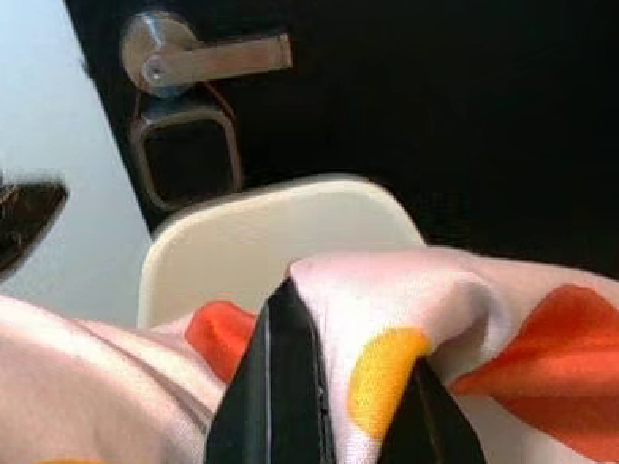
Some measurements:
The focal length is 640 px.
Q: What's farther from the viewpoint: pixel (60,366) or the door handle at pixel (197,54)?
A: the door handle at pixel (197,54)
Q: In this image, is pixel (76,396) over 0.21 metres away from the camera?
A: no
